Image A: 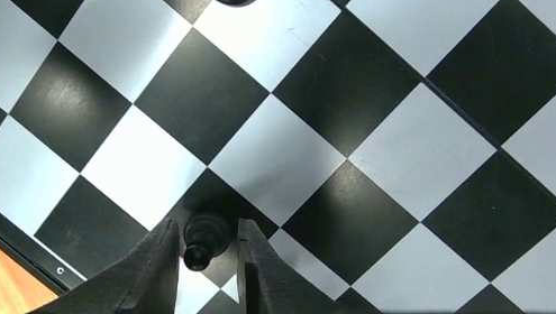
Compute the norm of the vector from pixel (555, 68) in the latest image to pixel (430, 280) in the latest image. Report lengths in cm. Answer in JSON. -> {"value_cm": 7.4}
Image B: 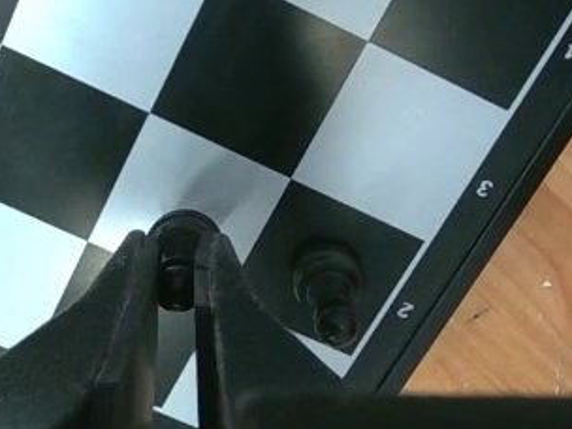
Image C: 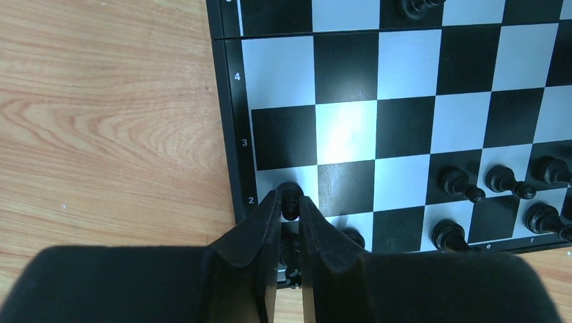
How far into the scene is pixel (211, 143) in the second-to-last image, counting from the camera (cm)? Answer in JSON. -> {"value_cm": 16.1}
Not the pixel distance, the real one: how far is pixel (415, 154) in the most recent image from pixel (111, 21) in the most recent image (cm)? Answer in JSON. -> {"value_cm": 16.5}
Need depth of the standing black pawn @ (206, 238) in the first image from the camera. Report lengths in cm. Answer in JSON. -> {"value_cm": 15.2}
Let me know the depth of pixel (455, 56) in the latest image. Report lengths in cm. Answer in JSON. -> {"value_cm": 14.6}
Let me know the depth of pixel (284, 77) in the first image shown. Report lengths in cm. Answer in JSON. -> {"value_cm": 15.0}
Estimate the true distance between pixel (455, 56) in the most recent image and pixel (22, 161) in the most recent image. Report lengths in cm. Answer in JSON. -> {"value_cm": 22.6}
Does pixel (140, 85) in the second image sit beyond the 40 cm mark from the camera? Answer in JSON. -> {"value": false}
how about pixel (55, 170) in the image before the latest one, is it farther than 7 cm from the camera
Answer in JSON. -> {"value": true}
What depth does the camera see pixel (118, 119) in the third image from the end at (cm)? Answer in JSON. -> {"value_cm": 15.4}
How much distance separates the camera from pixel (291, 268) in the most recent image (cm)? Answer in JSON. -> {"value_cm": 16.6}
